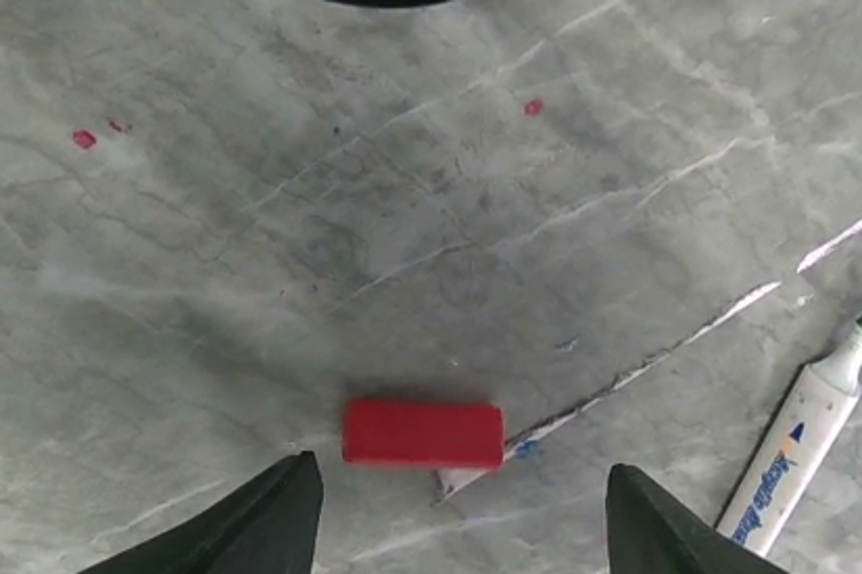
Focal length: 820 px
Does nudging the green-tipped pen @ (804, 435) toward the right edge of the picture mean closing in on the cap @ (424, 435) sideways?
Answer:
No
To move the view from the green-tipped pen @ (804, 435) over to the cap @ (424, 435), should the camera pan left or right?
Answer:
Left
